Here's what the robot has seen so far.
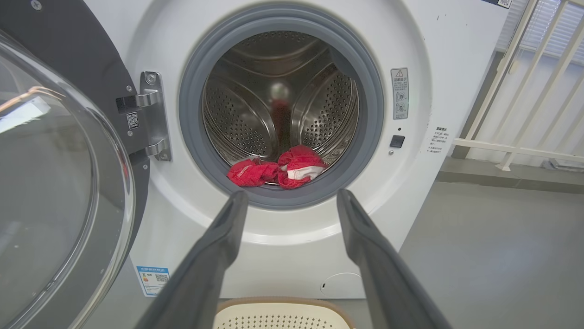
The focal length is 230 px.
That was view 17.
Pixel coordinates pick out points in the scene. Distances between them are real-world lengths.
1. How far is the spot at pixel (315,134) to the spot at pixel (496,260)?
Roughly 781 mm
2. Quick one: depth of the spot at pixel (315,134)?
Roughly 753 mm
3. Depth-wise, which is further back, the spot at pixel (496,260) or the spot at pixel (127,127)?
The spot at pixel (496,260)
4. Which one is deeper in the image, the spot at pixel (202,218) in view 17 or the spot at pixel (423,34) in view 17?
The spot at pixel (202,218) in view 17
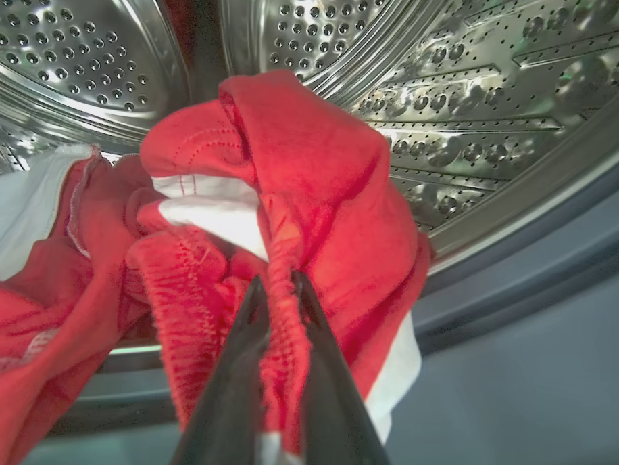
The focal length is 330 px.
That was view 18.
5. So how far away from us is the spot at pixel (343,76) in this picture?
Roughly 339 mm
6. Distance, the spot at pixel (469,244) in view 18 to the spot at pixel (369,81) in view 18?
Roughly 250 mm
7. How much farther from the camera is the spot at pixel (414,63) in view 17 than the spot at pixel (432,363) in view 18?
202 mm
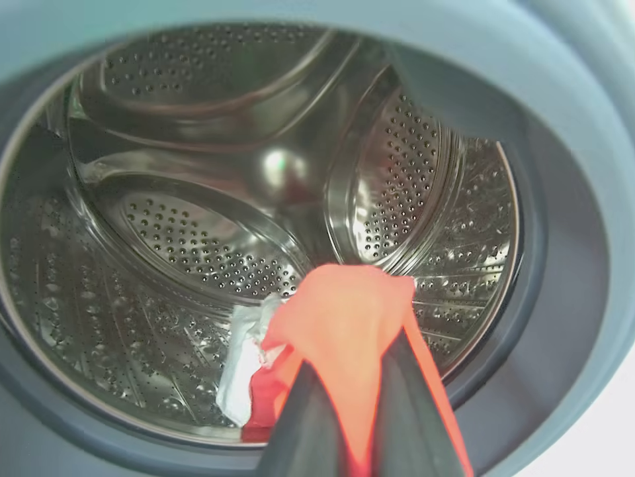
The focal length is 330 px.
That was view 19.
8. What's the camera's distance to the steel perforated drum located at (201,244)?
Roughly 461 mm
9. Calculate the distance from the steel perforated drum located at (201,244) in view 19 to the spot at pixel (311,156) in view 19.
Roughly 191 mm
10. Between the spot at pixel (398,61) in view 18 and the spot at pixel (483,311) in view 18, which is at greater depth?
The spot at pixel (398,61) in view 18
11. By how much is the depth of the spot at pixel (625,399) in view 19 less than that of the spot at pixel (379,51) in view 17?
172 mm
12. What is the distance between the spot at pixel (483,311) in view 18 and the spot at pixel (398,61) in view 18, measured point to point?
Roughly 268 mm
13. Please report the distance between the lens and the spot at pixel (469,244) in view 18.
Roughly 139 mm
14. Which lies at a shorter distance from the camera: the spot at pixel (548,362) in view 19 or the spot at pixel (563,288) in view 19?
The spot at pixel (563,288) in view 19
